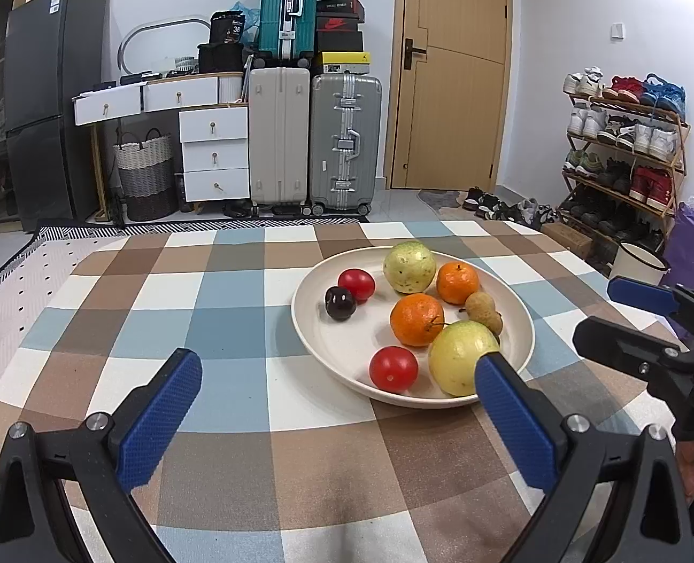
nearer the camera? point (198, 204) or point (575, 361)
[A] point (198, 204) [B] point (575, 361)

B

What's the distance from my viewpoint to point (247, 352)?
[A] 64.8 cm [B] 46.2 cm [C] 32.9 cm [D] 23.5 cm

D

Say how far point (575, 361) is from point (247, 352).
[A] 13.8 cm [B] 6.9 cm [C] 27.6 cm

C

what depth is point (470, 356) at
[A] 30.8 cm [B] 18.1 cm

B

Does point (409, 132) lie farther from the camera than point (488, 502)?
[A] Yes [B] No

A

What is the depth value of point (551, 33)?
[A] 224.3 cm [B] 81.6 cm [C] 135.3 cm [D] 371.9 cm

C

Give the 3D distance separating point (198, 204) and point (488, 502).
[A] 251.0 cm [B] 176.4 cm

B

